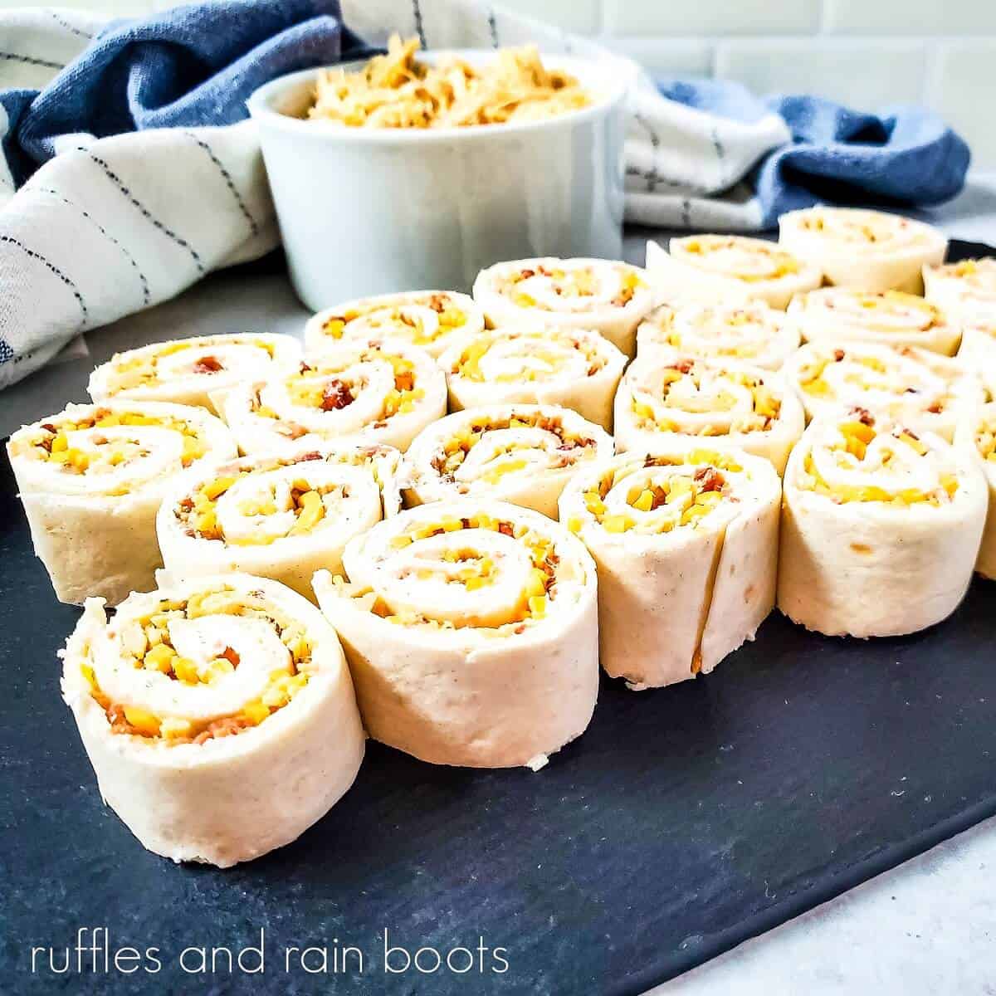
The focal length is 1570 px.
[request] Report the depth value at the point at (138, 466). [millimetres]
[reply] approx. 297 mm
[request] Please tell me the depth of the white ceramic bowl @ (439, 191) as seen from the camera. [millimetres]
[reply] approx. 355 mm
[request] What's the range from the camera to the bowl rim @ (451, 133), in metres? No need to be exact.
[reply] approx. 0.35 m
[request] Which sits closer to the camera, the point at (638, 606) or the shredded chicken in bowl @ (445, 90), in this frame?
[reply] the point at (638, 606)
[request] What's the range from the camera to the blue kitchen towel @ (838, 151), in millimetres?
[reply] approx. 414 mm
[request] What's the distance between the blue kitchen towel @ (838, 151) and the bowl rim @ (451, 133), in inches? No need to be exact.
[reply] approx. 5 in
